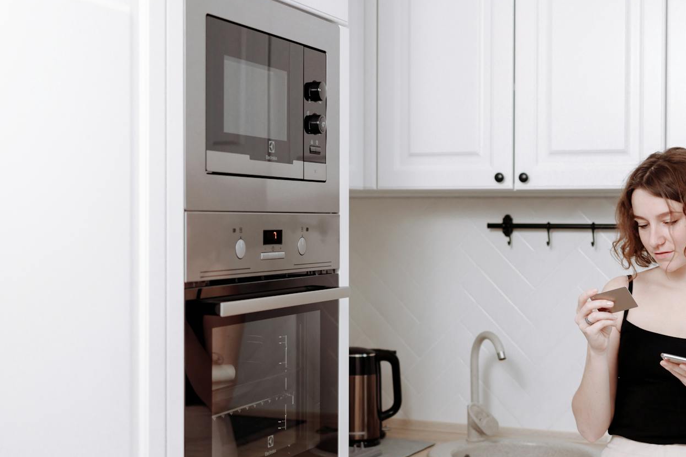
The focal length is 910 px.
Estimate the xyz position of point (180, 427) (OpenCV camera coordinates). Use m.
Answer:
(-0.25, 0.31, 1.41)

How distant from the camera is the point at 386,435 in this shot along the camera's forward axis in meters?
2.73

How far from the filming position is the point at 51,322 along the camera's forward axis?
3.89 ft

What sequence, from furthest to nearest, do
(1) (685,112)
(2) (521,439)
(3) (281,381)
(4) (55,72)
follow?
(2) (521,439) → (1) (685,112) → (3) (281,381) → (4) (55,72)

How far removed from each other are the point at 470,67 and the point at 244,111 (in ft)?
3.30

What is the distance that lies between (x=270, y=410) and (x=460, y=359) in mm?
1231

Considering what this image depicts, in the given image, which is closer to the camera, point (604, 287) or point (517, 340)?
point (604, 287)

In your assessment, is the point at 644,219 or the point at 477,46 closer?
the point at 644,219

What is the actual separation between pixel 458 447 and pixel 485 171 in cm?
78

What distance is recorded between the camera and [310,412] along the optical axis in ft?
5.79

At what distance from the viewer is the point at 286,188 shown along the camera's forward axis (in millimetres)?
1671

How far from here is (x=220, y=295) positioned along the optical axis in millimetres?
1501

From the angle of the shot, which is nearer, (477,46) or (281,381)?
(281,381)

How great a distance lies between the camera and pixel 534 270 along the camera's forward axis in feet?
8.76

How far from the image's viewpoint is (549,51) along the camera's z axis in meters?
2.31

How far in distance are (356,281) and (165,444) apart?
157 centimetres

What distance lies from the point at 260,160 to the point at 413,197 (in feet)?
4.22

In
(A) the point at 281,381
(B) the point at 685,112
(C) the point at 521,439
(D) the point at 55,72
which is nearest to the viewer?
(D) the point at 55,72

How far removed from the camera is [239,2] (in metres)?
1.56

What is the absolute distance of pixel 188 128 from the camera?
4.68 ft

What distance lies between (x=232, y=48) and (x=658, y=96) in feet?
3.80

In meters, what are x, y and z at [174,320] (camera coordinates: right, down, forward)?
(-0.25, 0.14, 1.40)

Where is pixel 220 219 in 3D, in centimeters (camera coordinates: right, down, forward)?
(-20, -1, 150)
